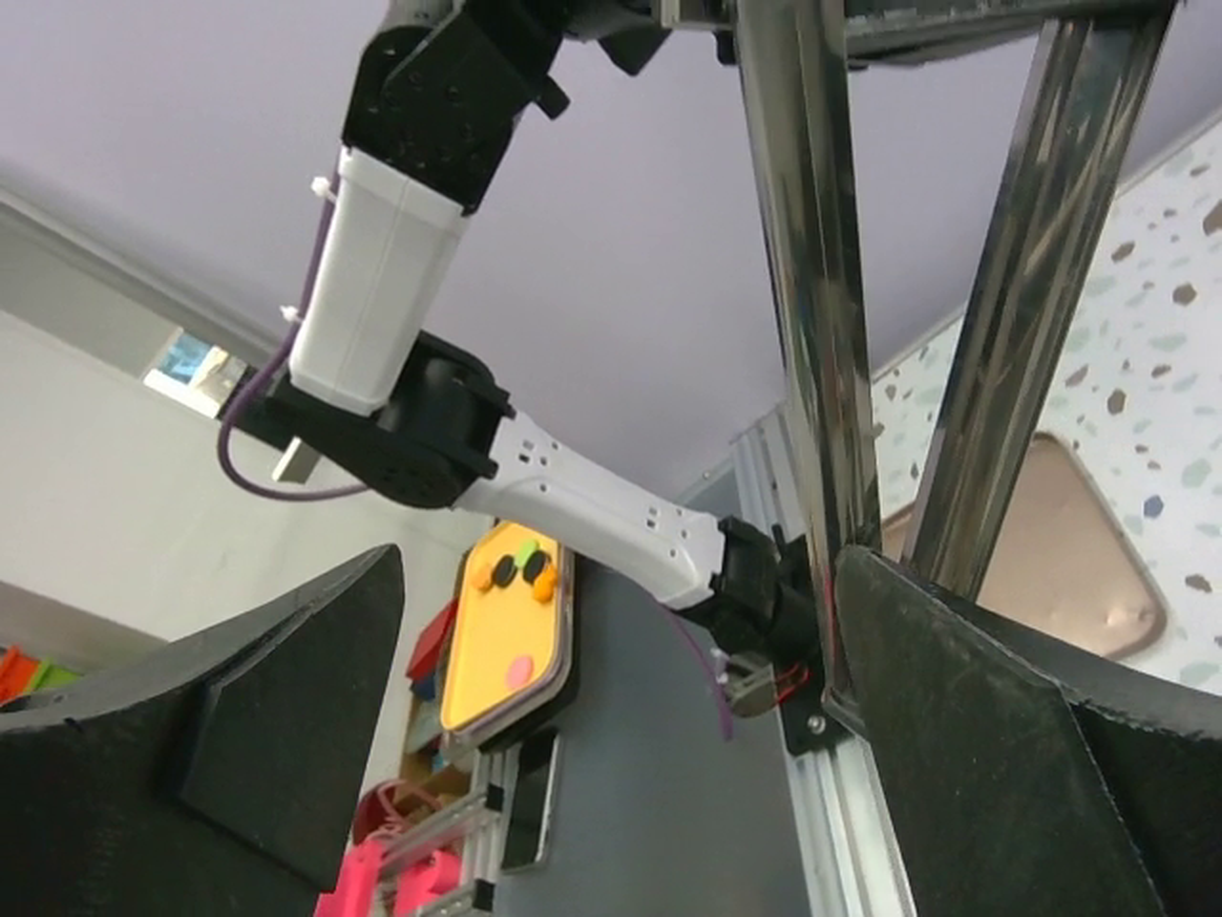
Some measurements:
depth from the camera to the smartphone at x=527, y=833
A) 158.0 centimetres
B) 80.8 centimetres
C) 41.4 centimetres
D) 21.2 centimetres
B)

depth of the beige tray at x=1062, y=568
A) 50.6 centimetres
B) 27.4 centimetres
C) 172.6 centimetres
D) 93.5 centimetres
A)

